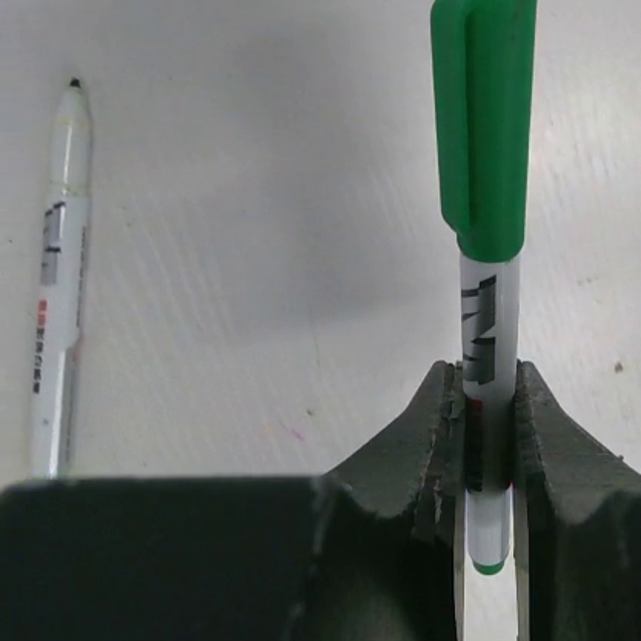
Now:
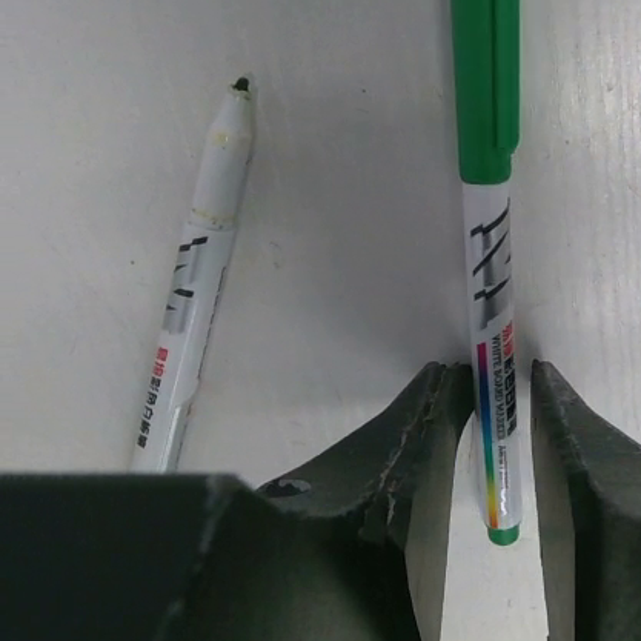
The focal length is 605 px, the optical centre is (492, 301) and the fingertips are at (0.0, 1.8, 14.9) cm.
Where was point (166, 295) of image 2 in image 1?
[39, 254]
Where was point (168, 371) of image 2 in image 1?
[50, 321]
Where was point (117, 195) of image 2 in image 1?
out of view
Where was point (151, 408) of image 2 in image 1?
[40, 356]
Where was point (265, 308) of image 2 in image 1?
[124, 258]
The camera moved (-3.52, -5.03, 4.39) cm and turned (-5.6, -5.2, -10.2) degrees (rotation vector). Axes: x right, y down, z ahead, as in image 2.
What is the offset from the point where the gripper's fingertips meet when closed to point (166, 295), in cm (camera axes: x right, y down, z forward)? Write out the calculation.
Match in image 1: (39, 254)
Lens distortion: small
Corrected for the turn = (39, 254) rotated by (5.6, 5.2, 10.2) degrees = (132, 127)
Parallax in y = 127 − 295 = -168 px
Pixels from centre = 127 − 301 = -174 px
Depth = (focal length × move down − pixels from centre × move ahead) / parallax = (605 × (-5.03) − (-174) × 4.39) / (-168) = (-3043.15 − (-763.86)) / (-168) = -2279.29 / (-168) = 13.6 cm
Right of the camera = (x − centre x) × depth / focal length = (166 − 492) × 13.6 / 605 = -7.3 cm
Down from the camera = (y − centre y) × depth / focal length = (295 − 301) × 13.6 / 605 = -0.1 cm
Offset = (right, down, depth) − fingertips = (-7.3, -0.1, 13.6) − (0.0, 1.8, 14.9) = (-7.3, -1.9, -1.3) cm
If I closed now, would that point be between the fingertips? no
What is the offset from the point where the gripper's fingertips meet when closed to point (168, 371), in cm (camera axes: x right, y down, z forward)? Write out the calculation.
Match in image 1: (50, 321)
Lens distortion: small
Corrected for the turn = (50, 321) rotated by (5.6, 5.2, 10.2) degrees = (134, 193)
Parallax in y = 193 − 371 = -178 px
Pixels from centre = 193 − 301 = -108 px
Depth = (focal length × move down − pixels from centre × move ahead) / parallax = (605 × (-5.03) − (-108) × 4.39) / (-178) = (-3043.15 − (-474.12)) / (-178) = -2569.03 / (-178) = 14.4 cm
Right of the camera = (x − centre x) × depth / focal length = (168 − 492) × 14.4 / 605 = -7.7 cm
Down from the camera = (y − centre y) × depth / focal length = (371 − 301) × 14.4 / 605 = 1.7 cm
Offset = (right, down, depth) − fingertips = (-7.7, 1.7, 14.4) − (0.0, 1.8, 14.9) = (-7.7, -0.1, -0.5) cm
If I closed now, would that point be between the fingertips? no
